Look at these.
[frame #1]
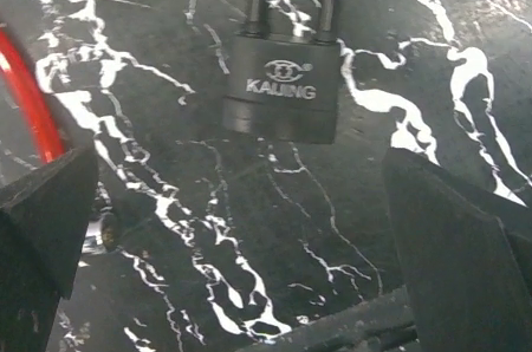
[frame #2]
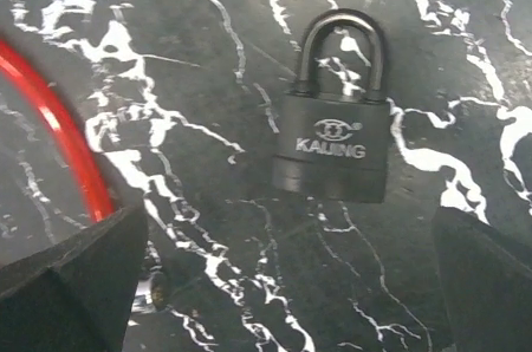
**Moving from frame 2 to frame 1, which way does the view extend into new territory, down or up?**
Down

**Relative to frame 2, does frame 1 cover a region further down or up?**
Down

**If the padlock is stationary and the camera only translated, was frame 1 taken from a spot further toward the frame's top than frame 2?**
No

